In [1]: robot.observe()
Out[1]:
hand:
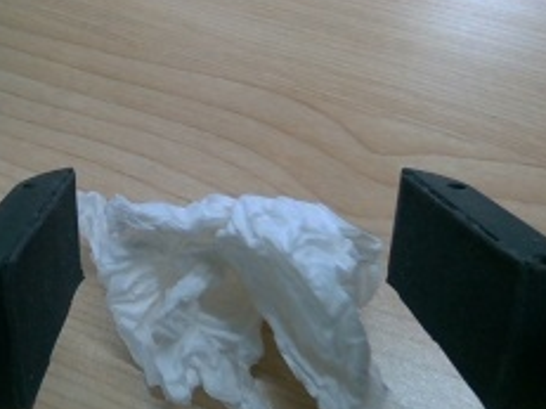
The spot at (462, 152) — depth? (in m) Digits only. 0.17
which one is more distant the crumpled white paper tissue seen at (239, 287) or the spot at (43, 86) spot at (43, 86)
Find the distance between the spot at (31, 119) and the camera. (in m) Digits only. 0.16
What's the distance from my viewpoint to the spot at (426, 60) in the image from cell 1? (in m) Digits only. 0.19
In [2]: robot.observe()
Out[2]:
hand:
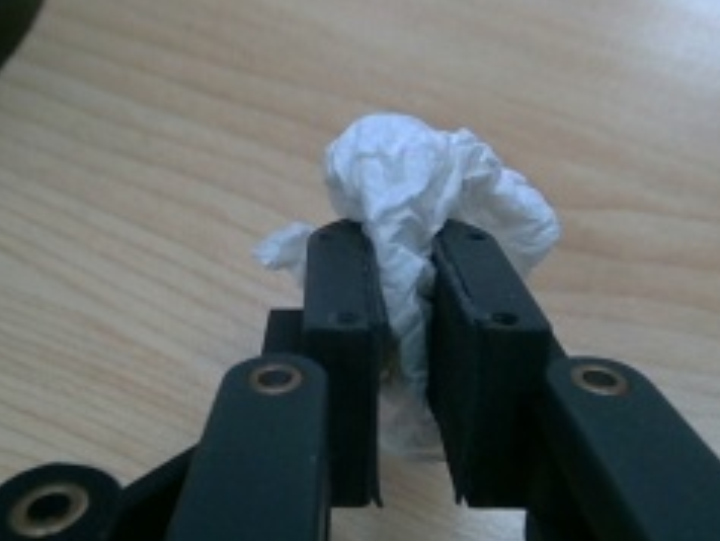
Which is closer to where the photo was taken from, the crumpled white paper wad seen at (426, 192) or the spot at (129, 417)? crumpled white paper wad seen at (426, 192)
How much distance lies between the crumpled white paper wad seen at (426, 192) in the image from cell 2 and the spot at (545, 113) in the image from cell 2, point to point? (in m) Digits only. 0.08
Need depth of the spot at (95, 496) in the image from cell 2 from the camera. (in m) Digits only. 0.06
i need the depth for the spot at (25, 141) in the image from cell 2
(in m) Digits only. 0.17
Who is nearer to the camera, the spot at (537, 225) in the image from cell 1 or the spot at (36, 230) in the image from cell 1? spot at (36, 230) in the image from cell 1
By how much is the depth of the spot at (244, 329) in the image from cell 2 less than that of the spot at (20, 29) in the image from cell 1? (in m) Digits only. 0.04
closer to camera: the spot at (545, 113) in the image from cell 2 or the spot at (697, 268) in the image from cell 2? spot at (697, 268) in the image from cell 2
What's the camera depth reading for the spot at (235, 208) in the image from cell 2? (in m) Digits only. 0.16
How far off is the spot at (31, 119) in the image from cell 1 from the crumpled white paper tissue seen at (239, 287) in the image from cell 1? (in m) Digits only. 0.10
